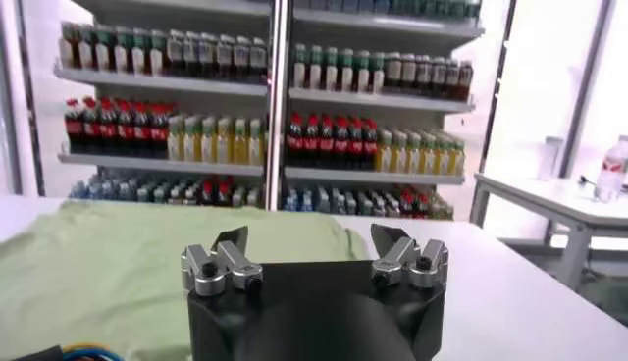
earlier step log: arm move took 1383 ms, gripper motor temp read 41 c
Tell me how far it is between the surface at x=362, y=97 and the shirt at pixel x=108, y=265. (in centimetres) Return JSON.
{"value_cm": 128}
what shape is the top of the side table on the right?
flat and rectangular
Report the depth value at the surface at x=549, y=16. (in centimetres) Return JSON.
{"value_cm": 204}
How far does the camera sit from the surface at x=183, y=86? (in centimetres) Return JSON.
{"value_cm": 141}
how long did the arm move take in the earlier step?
the arm move took 1383 ms.
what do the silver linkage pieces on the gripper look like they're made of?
they look like they're made of metal.
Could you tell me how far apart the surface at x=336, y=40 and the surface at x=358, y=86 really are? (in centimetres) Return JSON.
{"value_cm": 36}
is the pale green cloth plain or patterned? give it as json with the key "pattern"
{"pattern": "plain"}
